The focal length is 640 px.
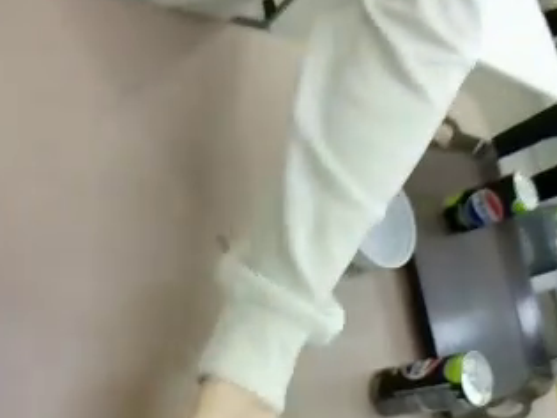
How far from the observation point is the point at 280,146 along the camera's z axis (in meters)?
0.73

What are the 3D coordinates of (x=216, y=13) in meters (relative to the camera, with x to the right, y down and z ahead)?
(-0.069, -0.215, 0.682)

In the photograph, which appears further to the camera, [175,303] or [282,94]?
[282,94]

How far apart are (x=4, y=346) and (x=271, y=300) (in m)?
0.19

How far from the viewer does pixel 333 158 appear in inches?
18.30

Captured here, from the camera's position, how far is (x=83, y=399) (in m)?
0.45

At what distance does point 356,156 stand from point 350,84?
55mm

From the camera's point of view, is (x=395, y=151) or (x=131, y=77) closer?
(x=395, y=151)

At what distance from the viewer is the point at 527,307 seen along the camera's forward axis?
40.39 inches

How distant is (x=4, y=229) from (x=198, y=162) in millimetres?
223

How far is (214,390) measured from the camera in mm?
421

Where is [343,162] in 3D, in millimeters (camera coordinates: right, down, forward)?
(47, -35, 466)

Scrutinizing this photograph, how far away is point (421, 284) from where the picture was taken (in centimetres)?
82.6

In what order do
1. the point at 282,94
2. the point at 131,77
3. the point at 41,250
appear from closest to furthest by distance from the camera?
the point at 41,250 < the point at 131,77 < the point at 282,94

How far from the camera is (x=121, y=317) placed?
501 mm

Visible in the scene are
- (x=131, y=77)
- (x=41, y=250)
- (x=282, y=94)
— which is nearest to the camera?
(x=41, y=250)

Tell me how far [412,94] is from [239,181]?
0.24m

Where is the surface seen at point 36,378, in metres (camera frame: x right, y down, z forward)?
(-0.176, 0.116, 0.429)

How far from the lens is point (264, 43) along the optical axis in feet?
2.48

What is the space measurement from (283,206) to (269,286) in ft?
0.19

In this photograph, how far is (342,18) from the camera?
48.8 cm

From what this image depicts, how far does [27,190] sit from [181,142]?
0.18 m

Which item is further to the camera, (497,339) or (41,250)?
(497,339)
